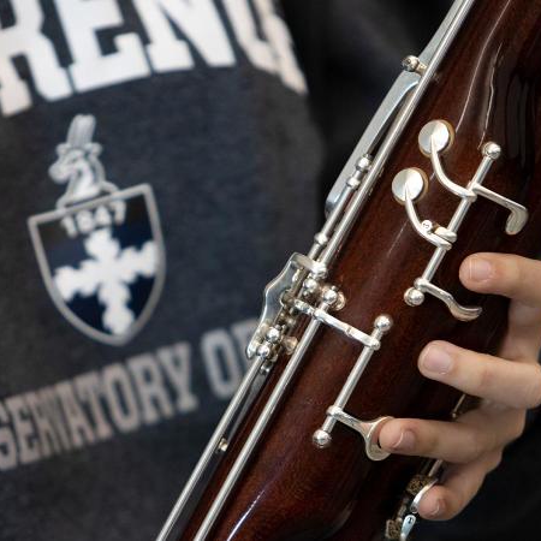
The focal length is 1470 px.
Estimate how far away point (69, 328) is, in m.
0.63
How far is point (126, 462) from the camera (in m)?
0.64
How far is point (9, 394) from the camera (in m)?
0.61
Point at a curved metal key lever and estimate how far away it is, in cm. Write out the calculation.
Location: (475, 185)
Opposite edges: (422, 129), (524, 225)
Size in the image = √((524 - 422)² + (225 - 129)²) = 140 px
Physical size ≈ 4.7 cm
Depth = focal length · physical size / size in the image = 1470 · 4.7 / 140 = 49.4 cm
